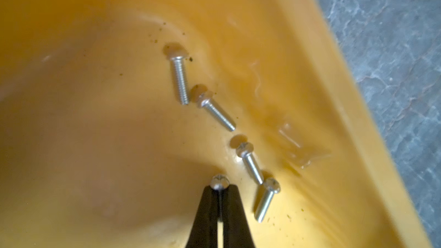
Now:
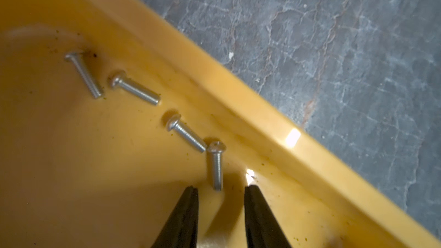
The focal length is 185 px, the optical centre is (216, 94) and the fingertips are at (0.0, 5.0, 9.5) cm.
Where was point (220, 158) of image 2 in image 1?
[271, 196]
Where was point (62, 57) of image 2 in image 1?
[162, 51]
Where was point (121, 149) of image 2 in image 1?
[186, 155]
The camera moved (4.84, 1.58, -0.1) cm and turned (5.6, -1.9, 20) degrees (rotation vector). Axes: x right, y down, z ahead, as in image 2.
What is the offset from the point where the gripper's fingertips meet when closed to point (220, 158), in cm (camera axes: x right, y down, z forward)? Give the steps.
Match in image 1: (271, 196)
Lens distortion: small
Corrected for the turn = (271, 196) rotated by (-5.6, 1.9, -20) degrees = (318, 194)
Shift in x = 318 - 220 = 98 px
Pixels from centre = 318 - 216 = 102 px
Depth = (focal length · move right - pixels from centre · move ahead) / shift = (185 · 4.84 - 102 · (-0.1)) / 98 = (895.4 - (-10.2)) / 98 = 905.6 / 98 = 9.2 cm
Right of the camera ≈ 0.2 cm
Down from the camera ≈ 3.0 cm
Offset = (right, down, depth) - fingertips = (0.2, 3.0, 9.2) - (0.0, 5.0, 9.5) = (0.2, -2.0, -0.3) cm
Between the fingers? no
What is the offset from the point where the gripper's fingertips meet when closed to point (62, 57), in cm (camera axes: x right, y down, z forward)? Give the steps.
Match in image 1: (162, 51)
Lens distortion: small
Corrected for the turn = (162, 51) rotated by (-5.6, 1.9, -20) degrees = (161, 89)
Shift in x = 161 - 62 = 99 px
Pixels from centre = 161 - 216 = -55 px
Depth = (focal length · move right - pixels from centre · move ahead) / shift = (185 · 4.84 - (-55) · (-0.1)) / 99 = (895.4 - 5.5) / 99 = 889.9 / 99 = 9.0 cm
Right of the camera = (x - centre x) · depth / focal length = (62 - 216) · 9.0 / 185 = -7.5 cm
Down from the camera = (y - centre y) · depth / focal length = (57 - 94) · 9.0 / 185 = -1.8 cm
Offset = (right, down, depth) - fingertips = (-7.5, -1.8, 9.0) - (0.0, 5.0, 9.5) = (-7.5, -6.8, -0.5) cm
Between the fingers? no
